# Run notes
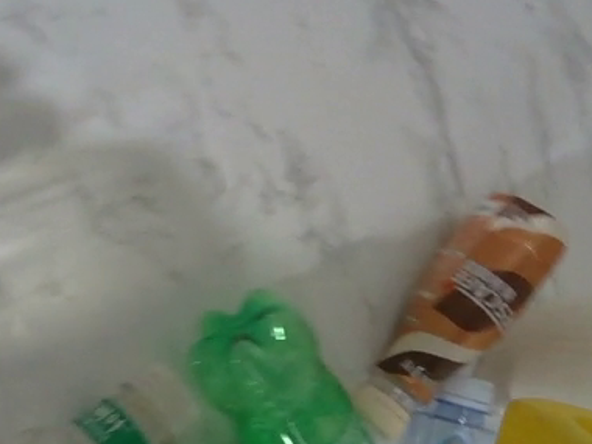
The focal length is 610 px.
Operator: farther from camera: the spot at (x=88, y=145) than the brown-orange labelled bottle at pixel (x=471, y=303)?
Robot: nope
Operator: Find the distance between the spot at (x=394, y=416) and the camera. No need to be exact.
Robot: ~0.36 meters
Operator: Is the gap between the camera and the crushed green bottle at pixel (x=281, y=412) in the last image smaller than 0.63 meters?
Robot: yep
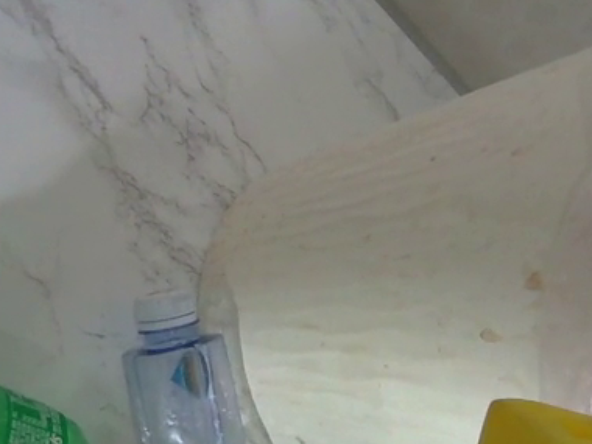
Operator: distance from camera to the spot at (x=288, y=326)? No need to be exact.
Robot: ~0.30 meters
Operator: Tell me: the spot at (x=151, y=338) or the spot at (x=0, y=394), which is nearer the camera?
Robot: the spot at (x=0, y=394)
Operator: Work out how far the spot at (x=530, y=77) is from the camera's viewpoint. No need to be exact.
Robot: ~0.28 meters
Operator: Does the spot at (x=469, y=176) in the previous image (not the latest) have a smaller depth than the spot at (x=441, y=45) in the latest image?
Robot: yep
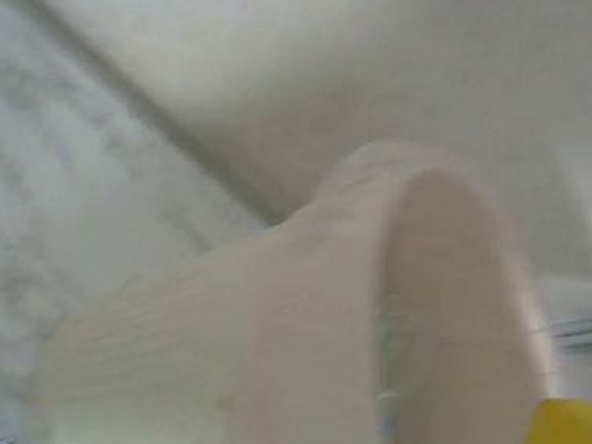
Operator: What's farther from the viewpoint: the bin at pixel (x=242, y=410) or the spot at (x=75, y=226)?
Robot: the spot at (x=75, y=226)
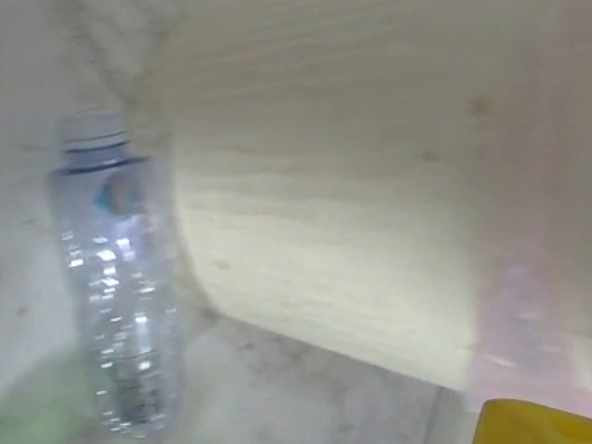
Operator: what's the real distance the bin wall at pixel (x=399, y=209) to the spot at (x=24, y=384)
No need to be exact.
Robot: ~0.22 meters
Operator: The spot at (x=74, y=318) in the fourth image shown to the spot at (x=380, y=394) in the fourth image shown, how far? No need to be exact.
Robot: ~0.42 meters
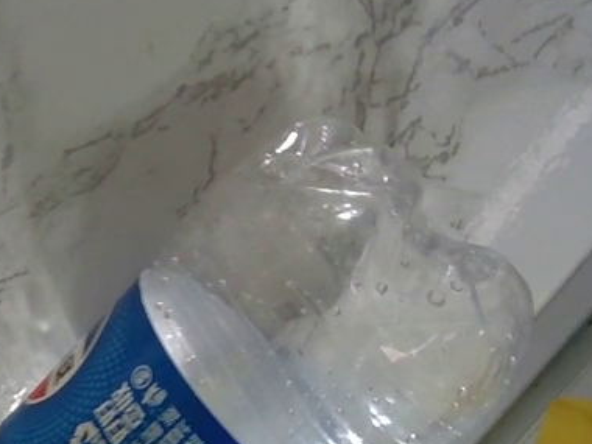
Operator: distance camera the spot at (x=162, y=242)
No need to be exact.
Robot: ~0.14 meters
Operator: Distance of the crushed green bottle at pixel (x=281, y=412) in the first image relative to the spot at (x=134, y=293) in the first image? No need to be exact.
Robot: ~0.09 meters
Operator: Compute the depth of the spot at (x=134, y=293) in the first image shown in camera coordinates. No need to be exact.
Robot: ~0.30 meters
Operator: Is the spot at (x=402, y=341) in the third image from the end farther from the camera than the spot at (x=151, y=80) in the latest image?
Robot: yep
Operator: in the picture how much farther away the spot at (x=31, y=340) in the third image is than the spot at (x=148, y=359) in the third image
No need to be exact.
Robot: ~0.10 meters
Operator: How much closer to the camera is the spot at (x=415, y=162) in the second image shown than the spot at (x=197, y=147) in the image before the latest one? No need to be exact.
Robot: 0.04 meters
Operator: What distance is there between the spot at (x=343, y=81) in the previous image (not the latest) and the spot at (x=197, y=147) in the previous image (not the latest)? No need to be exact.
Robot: ~0.09 meters
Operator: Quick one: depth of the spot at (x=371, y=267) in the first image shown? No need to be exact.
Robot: ~0.39 meters
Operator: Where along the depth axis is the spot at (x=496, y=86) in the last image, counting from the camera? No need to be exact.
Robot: ~0.15 meters
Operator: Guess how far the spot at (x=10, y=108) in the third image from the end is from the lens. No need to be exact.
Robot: ~0.48 meters
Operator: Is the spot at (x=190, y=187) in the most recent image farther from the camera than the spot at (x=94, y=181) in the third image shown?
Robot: nope
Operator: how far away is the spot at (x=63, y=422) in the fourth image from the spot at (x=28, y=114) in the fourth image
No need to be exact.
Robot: ~0.18 meters
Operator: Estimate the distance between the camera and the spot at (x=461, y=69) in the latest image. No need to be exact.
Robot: ~0.15 meters
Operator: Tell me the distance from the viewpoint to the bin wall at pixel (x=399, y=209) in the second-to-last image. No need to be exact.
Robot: ~0.25 meters
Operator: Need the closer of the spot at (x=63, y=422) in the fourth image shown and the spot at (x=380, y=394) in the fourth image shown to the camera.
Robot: the spot at (x=63, y=422) in the fourth image shown
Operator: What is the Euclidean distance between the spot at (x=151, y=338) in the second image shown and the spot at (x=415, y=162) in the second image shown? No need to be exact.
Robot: ~0.16 meters
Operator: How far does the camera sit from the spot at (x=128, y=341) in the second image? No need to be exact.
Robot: ~0.33 meters
